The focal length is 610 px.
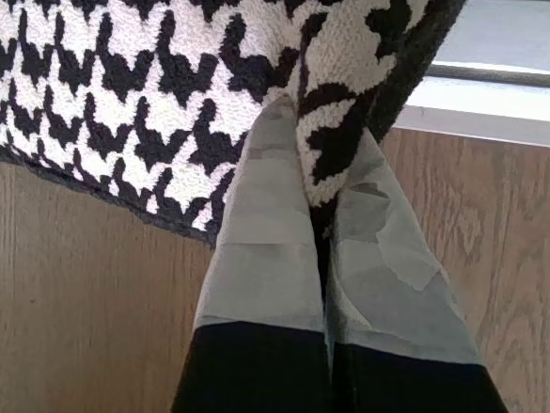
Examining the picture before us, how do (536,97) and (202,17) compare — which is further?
(536,97)

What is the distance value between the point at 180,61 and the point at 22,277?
16.65 inches

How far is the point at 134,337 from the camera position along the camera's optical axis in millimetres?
467

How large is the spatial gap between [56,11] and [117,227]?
0.306 m

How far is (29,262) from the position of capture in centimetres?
49.8

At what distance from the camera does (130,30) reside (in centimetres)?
14.6

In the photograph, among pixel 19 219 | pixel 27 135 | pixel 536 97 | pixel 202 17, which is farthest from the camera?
pixel 19 219

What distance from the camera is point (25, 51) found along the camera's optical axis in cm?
17.9

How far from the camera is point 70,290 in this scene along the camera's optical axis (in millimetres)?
485

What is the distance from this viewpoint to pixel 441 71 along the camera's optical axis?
0.314m

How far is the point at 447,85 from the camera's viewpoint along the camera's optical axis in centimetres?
31.3

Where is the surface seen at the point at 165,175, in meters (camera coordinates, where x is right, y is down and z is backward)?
(-0.029, -0.008, -0.155)

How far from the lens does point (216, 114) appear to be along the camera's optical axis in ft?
0.446

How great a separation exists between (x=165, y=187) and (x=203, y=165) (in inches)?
0.70

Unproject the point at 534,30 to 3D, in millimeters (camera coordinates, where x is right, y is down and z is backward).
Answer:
(127, -87, -297)

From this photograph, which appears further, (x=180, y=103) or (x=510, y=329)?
(x=510, y=329)

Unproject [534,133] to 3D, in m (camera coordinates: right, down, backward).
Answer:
(0.132, -0.038, -0.314)

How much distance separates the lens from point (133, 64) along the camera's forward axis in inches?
5.85

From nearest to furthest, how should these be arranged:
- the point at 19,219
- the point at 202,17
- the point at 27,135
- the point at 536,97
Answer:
the point at 202,17 → the point at 27,135 → the point at 536,97 → the point at 19,219

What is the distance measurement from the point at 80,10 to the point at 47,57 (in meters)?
0.023

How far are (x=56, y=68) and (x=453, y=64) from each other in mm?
212

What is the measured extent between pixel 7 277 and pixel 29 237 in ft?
0.149
